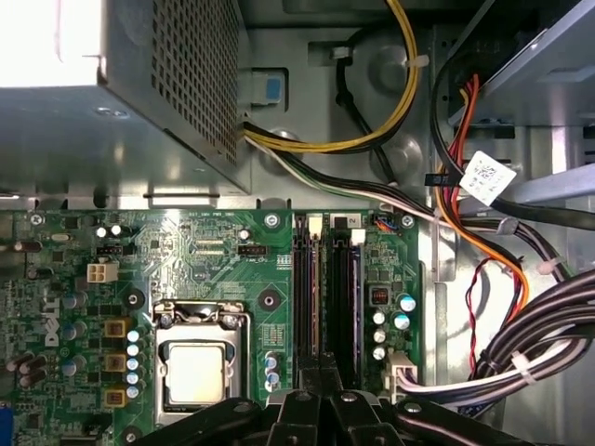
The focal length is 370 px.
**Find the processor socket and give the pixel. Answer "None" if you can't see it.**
(197,367)

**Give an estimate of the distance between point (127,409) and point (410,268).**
About 6.7 inches.

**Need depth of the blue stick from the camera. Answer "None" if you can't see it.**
None

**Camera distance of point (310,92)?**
About 8.4 inches.

